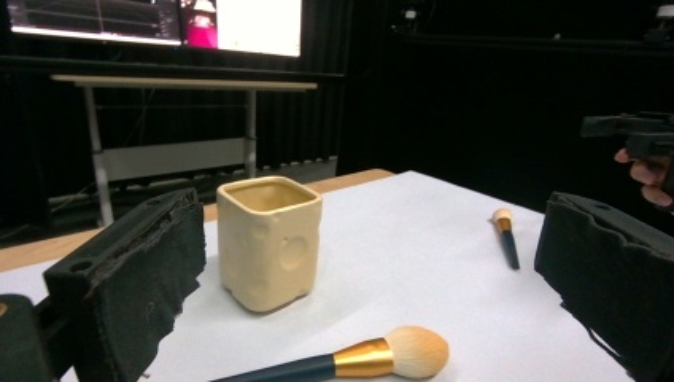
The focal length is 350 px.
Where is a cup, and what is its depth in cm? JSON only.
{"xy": [266, 239], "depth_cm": 29.7}
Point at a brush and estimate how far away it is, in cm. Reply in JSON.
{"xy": [407, 354], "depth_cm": 27.3}
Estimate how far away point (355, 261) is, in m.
0.44
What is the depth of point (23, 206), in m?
1.43
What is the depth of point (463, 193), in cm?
72.3
